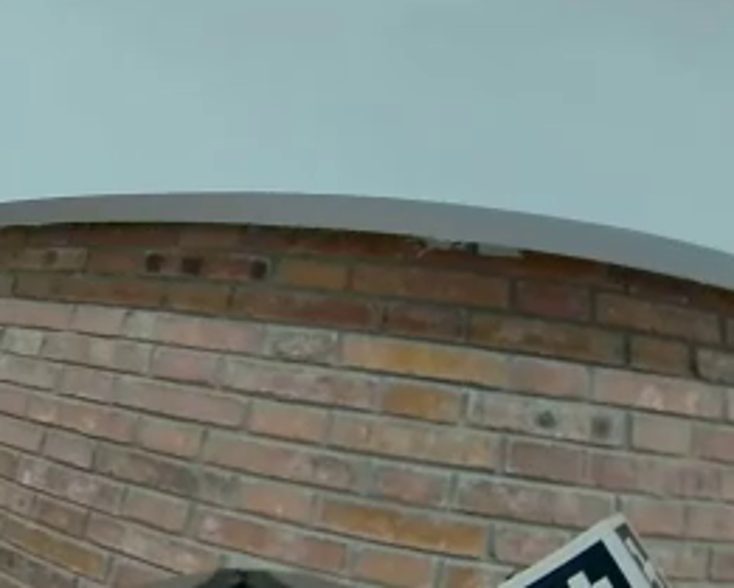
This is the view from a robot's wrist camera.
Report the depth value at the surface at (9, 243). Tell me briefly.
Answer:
In camera coordinates, the surface at (9, 243) has a depth of 0.693 metres.
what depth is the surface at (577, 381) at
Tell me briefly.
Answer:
Looking through the camera, the surface at (577, 381) is about 0.602 metres away.
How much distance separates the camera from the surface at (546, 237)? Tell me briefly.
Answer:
The surface at (546, 237) is at a depth of 0.585 metres.
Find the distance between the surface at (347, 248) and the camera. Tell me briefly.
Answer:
The distance from the camera to the surface at (347, 248) is 0.671 metres.
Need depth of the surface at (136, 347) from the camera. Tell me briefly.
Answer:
The estimated depth of the surface at (136, 347) from the camera is 0.616 metres.
